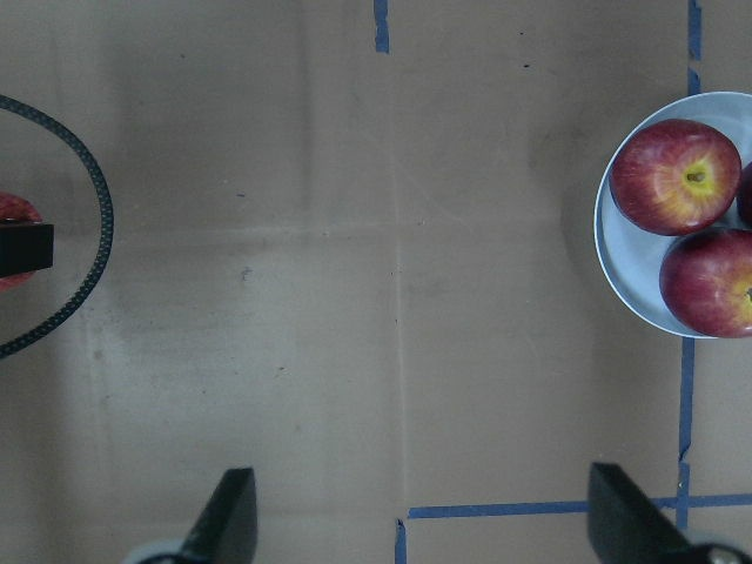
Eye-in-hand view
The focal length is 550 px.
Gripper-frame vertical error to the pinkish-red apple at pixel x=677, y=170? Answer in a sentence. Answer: From the hand camera's perspective, the pinkish-red apple at pixel x=677, y=170 is offset from the gripper centerline by 11 centimeters up.
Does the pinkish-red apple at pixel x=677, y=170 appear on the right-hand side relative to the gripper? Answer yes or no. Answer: Yes
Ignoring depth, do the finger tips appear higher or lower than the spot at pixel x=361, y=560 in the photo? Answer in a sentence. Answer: The finger tips are higher in the photo.
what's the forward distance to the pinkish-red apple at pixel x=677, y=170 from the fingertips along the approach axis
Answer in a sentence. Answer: Ignoring sideways offset, the pinkish-red apple at pixel x=677, y=170 is ahead of the fingertips along the approach axis by 20 centimeters.
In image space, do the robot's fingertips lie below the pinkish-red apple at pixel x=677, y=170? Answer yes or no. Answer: Yes.
